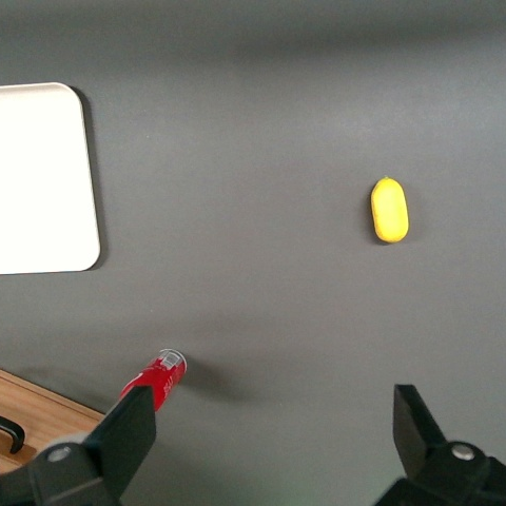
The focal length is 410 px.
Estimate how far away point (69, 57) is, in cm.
55.9
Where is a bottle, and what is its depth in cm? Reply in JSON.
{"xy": [158, 378], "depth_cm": 54.6}
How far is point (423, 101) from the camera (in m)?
0.559
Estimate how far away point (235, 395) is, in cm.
63.5
